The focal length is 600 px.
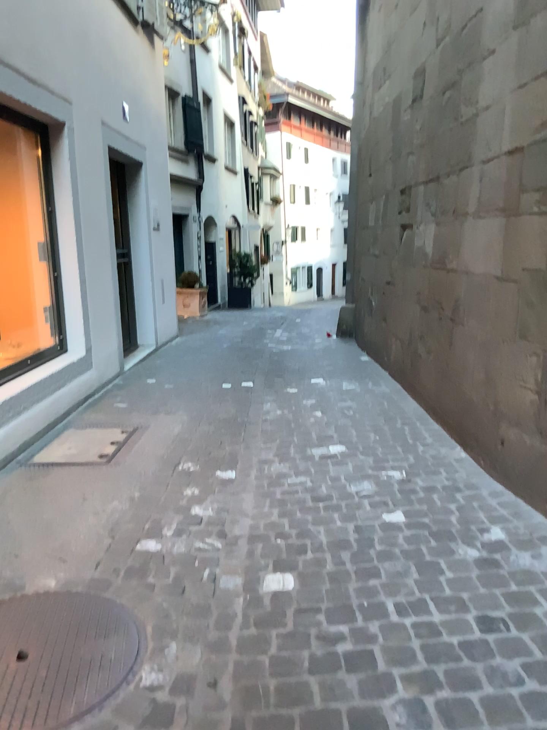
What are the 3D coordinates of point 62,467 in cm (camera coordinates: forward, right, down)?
(336, -117, 62)

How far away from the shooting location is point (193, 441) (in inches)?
149

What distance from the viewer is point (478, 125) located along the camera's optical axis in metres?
3.25

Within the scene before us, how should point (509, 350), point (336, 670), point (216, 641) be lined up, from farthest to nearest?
point (509, 350), point (216, 641), point (336, 670)

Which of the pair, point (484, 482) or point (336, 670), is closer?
point (336, 670)

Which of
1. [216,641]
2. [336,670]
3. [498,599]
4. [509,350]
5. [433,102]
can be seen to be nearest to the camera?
[336,670]

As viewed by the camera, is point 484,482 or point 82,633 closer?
point 82,633

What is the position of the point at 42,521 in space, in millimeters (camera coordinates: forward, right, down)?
(2721, -1037, 744)

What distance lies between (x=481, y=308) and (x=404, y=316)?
170cm

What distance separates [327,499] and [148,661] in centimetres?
127

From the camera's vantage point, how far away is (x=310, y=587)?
2150mm

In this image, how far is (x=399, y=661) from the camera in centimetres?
175

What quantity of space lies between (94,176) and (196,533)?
10.9 ft

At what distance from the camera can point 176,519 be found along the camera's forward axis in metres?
2.73

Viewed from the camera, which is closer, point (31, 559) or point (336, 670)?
point (336, 670)

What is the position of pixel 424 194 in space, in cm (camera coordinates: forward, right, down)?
(443, 112, -120)

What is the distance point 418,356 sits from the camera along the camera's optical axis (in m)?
4.44

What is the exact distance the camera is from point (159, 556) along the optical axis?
94.7 inches

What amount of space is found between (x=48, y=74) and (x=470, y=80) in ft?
8.86

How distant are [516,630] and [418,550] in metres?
0.53

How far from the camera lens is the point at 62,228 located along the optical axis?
4523 mm

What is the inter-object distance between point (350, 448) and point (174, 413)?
56.6 inches

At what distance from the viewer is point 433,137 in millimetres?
4227
